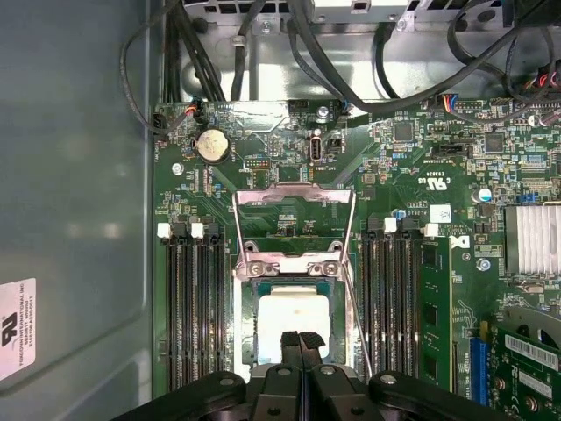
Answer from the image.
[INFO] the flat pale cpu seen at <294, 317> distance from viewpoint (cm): 21.3
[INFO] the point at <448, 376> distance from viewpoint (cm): 18.6
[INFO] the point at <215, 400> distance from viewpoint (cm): 10.0
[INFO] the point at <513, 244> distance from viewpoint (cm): 21.2
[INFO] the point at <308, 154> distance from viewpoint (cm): 22.5
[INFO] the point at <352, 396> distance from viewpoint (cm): 9.5
